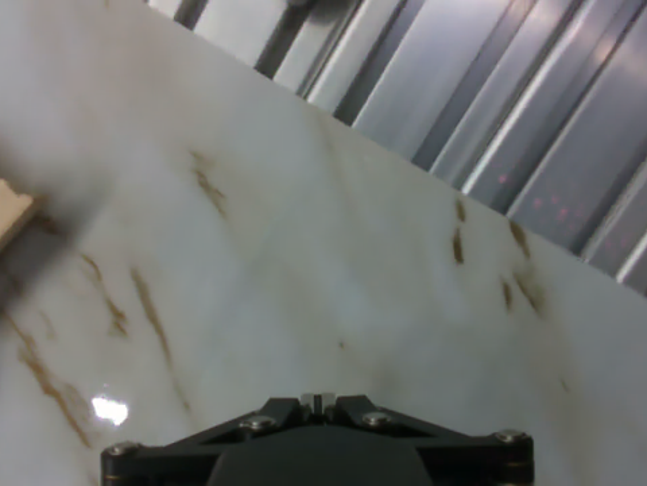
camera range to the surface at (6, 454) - 30 centimetres.
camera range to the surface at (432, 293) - 28 centimetres.
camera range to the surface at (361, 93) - 27 centimetres.
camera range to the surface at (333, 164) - 27 centimetres.
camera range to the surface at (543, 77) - 26 centimetres.
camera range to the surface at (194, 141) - 27 centimetres.
